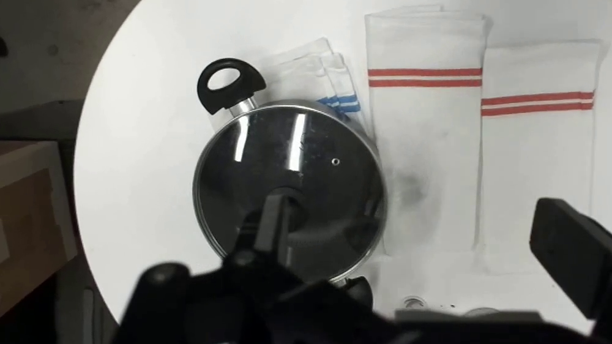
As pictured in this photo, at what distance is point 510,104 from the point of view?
59.5 cm

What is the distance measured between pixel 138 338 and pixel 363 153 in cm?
45.1

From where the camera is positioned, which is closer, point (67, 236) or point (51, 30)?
point (67, 236)

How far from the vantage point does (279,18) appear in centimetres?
61.1

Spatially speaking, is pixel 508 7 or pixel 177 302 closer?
pixel 177 302

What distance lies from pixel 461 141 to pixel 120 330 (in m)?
0.591

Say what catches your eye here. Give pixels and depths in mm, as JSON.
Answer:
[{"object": "lid", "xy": [332, 204], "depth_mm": 539}]

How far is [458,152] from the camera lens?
0.625 meters

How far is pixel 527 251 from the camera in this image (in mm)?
646

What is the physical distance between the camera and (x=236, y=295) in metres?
0.110

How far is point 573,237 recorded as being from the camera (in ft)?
0.440

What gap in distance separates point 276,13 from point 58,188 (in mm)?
704

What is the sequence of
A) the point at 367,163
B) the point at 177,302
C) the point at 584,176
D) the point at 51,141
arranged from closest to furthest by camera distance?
the point at 177,302 < the point at 367,163 < the point at 584,176 < the point at 51,141

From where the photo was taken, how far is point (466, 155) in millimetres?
625

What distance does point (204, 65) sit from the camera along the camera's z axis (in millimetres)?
648

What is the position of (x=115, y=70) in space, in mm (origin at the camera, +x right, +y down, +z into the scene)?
(-280, -150, 672)

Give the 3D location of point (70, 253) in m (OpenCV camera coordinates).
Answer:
(-0.548, 0.189, 1.077)

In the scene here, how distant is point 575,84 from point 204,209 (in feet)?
1.675
